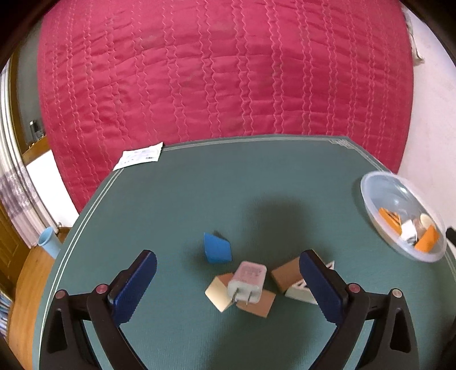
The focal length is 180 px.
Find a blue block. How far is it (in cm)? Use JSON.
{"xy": [216, 250], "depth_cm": 19.2}
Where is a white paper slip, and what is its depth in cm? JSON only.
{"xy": [140, 155], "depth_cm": 45.8}
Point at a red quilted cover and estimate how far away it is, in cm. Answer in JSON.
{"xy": [228, 71], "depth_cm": 39.8}
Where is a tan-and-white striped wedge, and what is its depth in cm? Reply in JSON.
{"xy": [300, 291], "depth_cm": 13.9}
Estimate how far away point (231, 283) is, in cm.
13.9
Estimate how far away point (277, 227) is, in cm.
23.4
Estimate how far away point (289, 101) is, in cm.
45.8
